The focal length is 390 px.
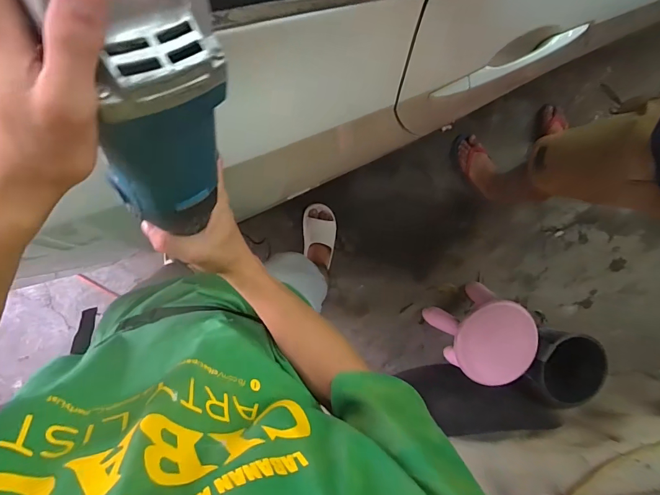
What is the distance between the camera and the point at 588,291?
153.0 cm

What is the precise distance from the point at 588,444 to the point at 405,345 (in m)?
0.622

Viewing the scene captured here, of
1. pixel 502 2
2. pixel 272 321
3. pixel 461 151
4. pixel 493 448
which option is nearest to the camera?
pixel 272 321

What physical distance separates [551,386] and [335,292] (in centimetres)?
83.6

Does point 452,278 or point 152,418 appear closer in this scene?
point 152,418

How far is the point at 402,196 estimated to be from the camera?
1.390m

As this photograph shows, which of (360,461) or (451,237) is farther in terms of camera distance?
(451,237)

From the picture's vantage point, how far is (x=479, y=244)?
4.890 ft

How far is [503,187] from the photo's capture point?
136.7 centimetres

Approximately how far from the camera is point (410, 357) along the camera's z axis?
1.453 meters

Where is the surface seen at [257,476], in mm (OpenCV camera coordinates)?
(-49, 154, 260)

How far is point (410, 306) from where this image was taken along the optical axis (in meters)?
1.482

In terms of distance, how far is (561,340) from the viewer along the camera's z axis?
1329 mm

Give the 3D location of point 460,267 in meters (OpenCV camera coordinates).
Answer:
(0.514, 0.079, 1.518)

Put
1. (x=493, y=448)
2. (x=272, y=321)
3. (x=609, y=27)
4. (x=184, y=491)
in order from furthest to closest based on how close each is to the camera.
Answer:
(x=493, y=448)
(x=609, y=27)
(x=272, y=321)
(x=184, y=491)

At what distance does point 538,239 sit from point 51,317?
69.51 inches

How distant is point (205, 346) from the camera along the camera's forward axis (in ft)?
1.295

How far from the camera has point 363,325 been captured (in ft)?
4.646

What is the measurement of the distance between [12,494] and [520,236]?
5.208ft

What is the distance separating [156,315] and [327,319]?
91.0 centimetres

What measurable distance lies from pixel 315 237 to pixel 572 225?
100.0 cm

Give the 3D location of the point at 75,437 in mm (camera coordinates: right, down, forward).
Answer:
(-204, 152, 309)
